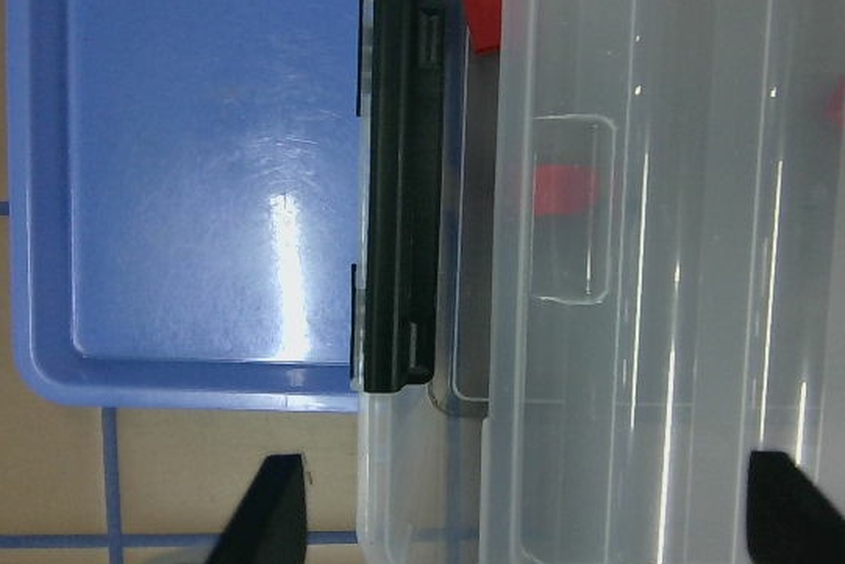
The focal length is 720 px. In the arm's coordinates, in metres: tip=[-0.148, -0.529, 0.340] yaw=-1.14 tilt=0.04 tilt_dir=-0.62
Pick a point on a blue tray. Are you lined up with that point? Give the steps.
Blue tray: pixel (183, 125)
Spot straight below the gripper: (477, 241)
Error right in the picture ~ -0.196 m
Error up in the picture ~ 0.081 m
Picture right, in the arm's axes = (cos(yaw), sin(yaw)) = (cos(-1.14), sin(-1.14)) = (0.418, -0.909)
Picture up, in the arm's axes = (-sin(yaw), cos(yaw)) = (0.909, 0.418)
Move = error right * picture right + error up * picture up = -0.196 * (0.418, -0.909) + 0.081 * (0.909, 0.418) = (-0.008, 0.212) m
New position = tip + move = (-0.148, -0.529) + (-0.008, 0.212) = (-0.156, -0.317) m
Distance to move = sqrt((-0.008)**2 + 0.212**2) = 0.212 m
Lined up (within 0.02 m)? 0.212 >= 0.02, so no
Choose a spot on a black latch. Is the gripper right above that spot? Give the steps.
Black latch: pixel (405, 71)
Spot straight below the gripper: (477, 241)
Error right in the picture ~ -0.036 m
Error up in the picture ~ 0.100 m
Picture right, in the arm's axes = (cos(yaw), sin(yaw)) = (cos(-1.14), sin(-1.14)) = (0.418, -0.909)
Picture up, in the arm's axes = (-sin(yaw), cos(yaw)) = (0.909, 0.418)
Move = error right * picture right + error up * picture up = -0.036 * (0.418, -0.909) + 0.100 * (0.909, 0.418) = (0.076, 0.075) m
New position = tip + move = (-0.148, -0.529) + (0.076, 0.075) = (-0.072, -0.454) m
Distance to move = sqrt(0.076**2 + 0.075**2) = 0.107 m
Lined up (within 0.02 m)? 0.107 >= 0.02, so no
